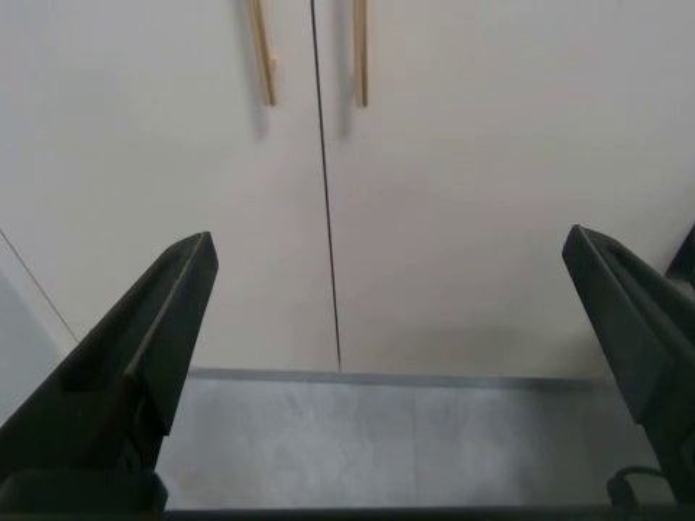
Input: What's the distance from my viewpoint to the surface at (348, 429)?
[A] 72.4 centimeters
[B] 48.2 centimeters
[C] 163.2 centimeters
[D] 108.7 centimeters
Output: A
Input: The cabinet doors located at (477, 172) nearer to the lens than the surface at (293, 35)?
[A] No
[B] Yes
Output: A
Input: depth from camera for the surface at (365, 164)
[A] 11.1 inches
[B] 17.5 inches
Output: B
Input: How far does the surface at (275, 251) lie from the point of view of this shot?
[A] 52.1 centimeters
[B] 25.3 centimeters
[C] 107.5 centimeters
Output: A
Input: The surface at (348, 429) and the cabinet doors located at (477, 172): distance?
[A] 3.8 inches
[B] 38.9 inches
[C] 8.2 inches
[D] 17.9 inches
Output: D
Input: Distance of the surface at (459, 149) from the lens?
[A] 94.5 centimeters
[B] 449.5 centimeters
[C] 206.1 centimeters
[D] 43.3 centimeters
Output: D
